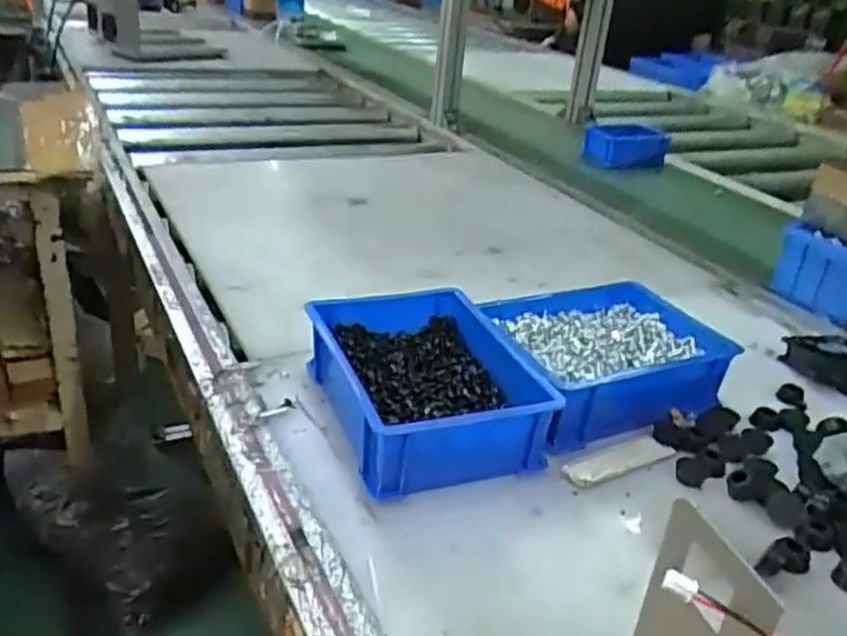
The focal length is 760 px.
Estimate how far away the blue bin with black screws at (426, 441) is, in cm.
60.6
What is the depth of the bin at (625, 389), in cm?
66.9
